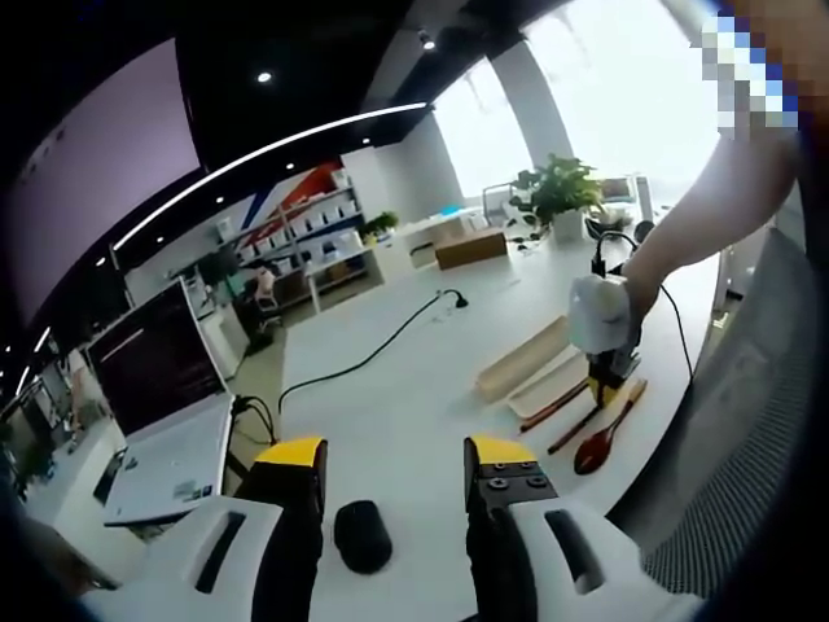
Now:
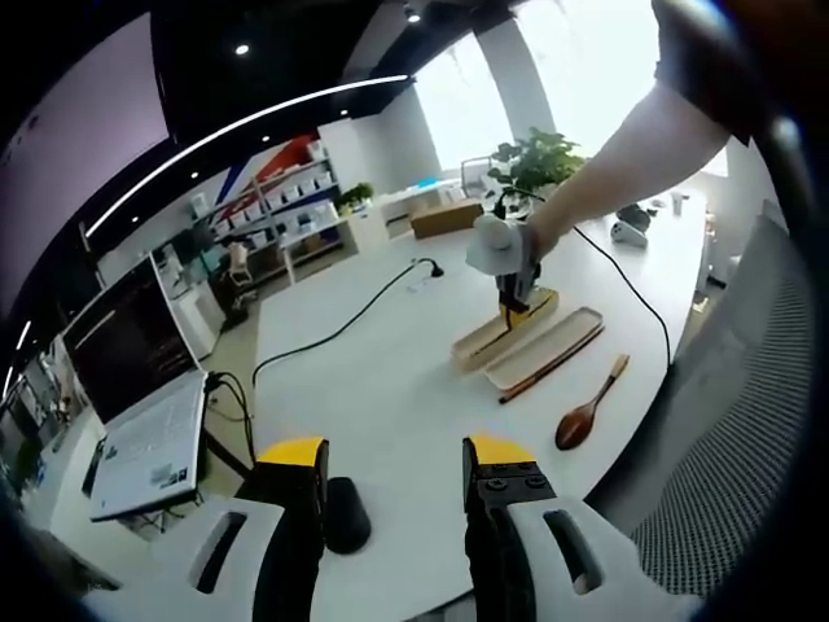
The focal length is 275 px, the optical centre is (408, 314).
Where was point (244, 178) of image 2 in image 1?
[269, 204]
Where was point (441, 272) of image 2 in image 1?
[465, 303]
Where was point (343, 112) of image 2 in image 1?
[365, 140]
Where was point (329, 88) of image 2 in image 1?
[351, 117]
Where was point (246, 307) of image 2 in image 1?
[271, 333]
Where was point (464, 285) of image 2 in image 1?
[489, 316]
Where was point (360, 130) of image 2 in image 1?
[383, 158]
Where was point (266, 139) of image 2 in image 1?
[290, 166]
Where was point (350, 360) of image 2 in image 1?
[376, 389]
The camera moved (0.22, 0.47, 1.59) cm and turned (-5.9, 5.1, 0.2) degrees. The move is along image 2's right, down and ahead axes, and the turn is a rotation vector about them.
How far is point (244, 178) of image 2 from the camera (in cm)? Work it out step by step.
In image 1: (269, 204)
Lens distortion: too large to triangulate
Depth by eye ~ 411.4 cm
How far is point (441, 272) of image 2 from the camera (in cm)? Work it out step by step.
In image 1: (465, 303)
Lens distortion: small
Corrected for the turn = (465, 303) rotated by (5.9, -5.1, -0.2) degrees = (440, 275)
Parallax in y = 275 - 272 = 3 px, too small to triangulate
Depth by eye ~ 74.2 cm
